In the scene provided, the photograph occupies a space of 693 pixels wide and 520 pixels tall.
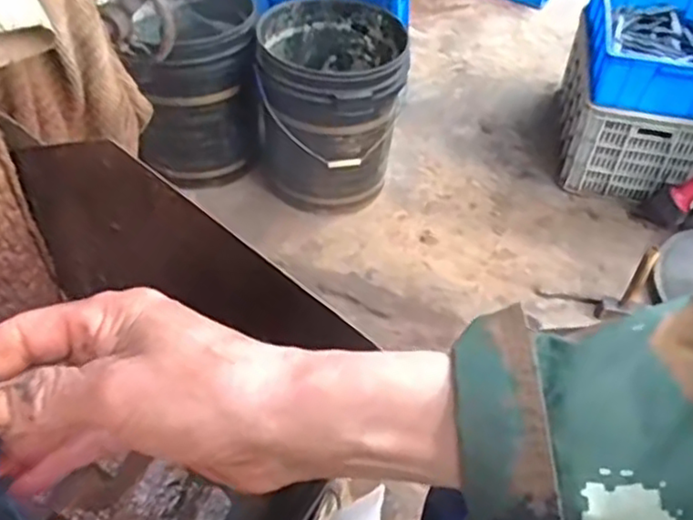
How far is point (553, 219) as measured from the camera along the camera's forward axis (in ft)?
6.33

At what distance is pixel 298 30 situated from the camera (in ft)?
5.98

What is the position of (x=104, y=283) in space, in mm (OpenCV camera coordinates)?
(-185, 18, 536)

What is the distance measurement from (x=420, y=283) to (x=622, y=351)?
1.46m

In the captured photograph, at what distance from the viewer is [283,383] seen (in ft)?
0.83

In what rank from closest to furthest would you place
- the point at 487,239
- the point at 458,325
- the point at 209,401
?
the point at 209,401 → the point at 458,325 → the point at 487,239

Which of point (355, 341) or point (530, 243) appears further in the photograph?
point (530, 243)

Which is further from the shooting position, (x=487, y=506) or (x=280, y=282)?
(x=280, y=282)

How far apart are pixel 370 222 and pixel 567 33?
4.497ft

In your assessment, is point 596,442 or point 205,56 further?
point 205,56

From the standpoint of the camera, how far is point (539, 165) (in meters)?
2.12

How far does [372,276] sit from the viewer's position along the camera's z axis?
172.1 cm

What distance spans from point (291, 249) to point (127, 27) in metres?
1.01

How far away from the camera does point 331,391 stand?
0.26 metres

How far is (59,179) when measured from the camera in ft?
1.63

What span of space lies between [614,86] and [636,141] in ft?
0.62

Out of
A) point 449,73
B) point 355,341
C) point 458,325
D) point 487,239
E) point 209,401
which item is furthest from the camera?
point 449,73

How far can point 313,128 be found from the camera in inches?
65.34

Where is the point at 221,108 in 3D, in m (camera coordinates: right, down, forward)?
(-0.316, -0.383, 1.777)

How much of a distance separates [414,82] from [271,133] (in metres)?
0.79

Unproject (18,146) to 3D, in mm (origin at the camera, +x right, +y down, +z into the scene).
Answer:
(-230, -80, 495)

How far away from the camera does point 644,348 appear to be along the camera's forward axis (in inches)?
10.58

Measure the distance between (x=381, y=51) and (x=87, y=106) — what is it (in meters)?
1.35
